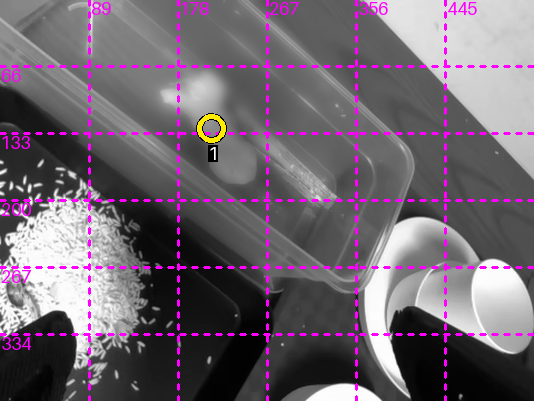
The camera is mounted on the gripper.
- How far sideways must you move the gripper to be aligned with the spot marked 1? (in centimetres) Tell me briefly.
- The TCP must translate sideways to align with the spot marked 1, by 1.5 cm left.
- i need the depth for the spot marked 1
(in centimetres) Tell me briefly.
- The spot marked 1 has a depth from the camera of 29.7 cm.
